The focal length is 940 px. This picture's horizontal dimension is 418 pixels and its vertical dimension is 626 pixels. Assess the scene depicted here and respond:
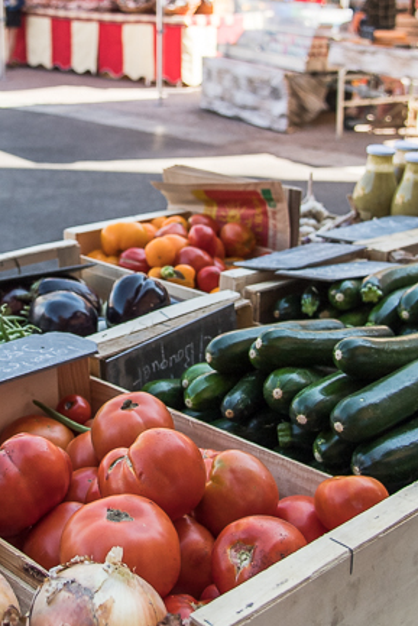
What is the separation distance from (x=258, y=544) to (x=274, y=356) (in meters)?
0.73

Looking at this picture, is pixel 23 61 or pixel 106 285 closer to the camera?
pixel 106 285

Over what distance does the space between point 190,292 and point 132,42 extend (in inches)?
527

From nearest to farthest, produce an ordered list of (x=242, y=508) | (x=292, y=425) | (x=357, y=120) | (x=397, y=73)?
1. (x=242, y=508)
2. (x=292, y=425)
3. (x=397, y=73)
4. (x=357, y=120)

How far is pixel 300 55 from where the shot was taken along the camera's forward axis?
1208 cm

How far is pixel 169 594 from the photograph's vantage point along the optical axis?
1909mm

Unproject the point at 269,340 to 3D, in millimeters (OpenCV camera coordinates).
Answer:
(155, 67, 2515)

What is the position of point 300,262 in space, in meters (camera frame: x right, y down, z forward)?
(0.30, -0.17, 3.20)

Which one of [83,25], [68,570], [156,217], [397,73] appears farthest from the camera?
[83,25]

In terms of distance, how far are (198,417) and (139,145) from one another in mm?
8528

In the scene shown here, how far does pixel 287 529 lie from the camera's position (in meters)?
1.91

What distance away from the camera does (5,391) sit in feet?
7.79

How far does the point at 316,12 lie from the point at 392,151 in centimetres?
1100

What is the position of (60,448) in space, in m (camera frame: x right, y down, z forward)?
(-0.33, 0.30, 2.09)

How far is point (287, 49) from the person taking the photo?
40.1 feet

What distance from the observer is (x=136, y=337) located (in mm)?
2798

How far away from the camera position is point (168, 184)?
14.1ft

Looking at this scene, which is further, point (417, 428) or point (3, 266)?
point (3, 266)

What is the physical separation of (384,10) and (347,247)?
9058 millimetres

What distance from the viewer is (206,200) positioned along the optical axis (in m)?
4.20

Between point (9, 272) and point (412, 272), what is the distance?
1.41 meters

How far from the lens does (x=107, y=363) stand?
8.78 ft
